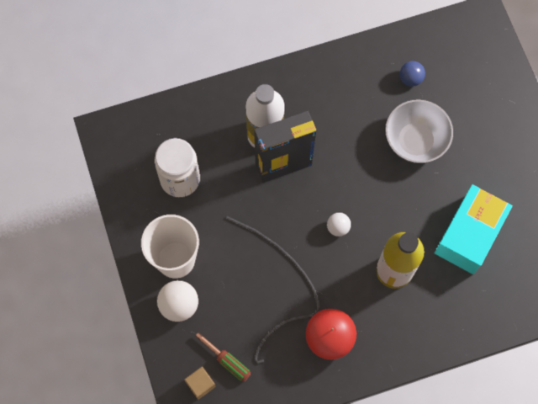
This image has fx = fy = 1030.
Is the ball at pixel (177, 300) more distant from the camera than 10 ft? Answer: No.
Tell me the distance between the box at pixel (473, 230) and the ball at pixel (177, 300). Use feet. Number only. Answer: 1.6
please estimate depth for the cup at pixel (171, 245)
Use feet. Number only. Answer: 5.7
